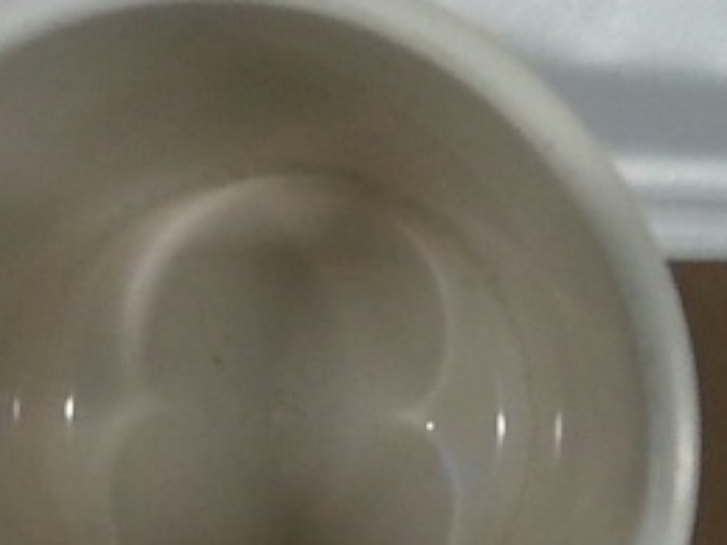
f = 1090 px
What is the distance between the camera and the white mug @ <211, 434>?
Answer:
~6.5 inches.
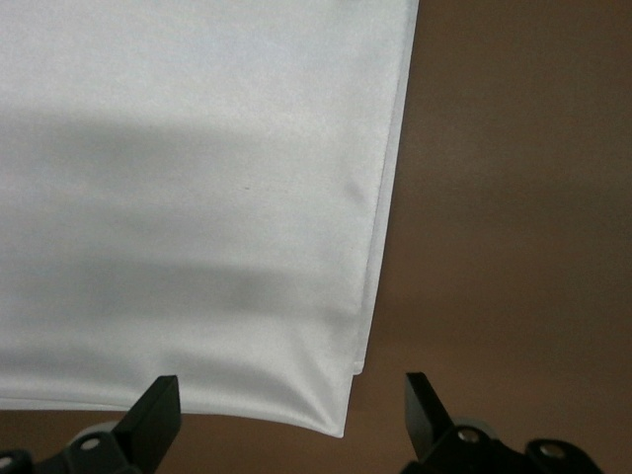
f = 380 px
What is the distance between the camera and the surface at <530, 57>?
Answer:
~9.3 inches.
